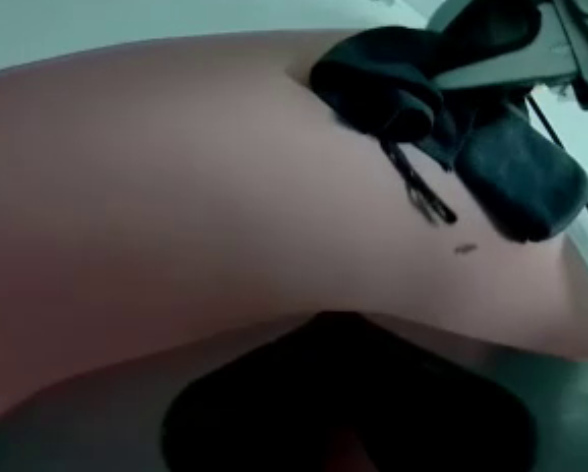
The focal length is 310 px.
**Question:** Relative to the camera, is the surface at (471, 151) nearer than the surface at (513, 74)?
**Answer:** no

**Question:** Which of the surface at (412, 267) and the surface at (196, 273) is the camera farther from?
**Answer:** the surface at (412, 267)

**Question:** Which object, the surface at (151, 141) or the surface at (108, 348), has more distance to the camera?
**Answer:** the surface at (151, 141)

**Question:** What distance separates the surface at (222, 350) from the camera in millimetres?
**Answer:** 100 mm

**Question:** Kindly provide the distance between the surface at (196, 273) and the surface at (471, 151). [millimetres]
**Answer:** 176 mm

